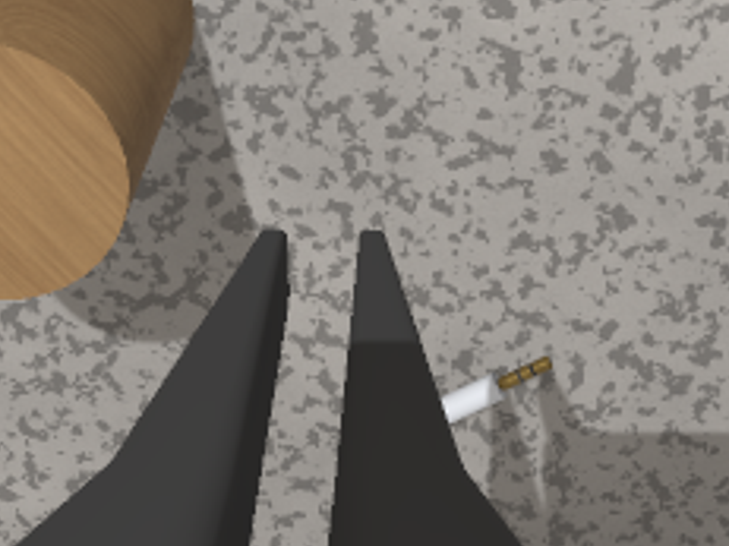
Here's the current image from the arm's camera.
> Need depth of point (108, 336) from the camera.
34.4 cm
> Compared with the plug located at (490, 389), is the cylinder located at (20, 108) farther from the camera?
nope
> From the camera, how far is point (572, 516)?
36.8 cm
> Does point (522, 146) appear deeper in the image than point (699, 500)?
nope
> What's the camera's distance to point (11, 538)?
37.7 cm
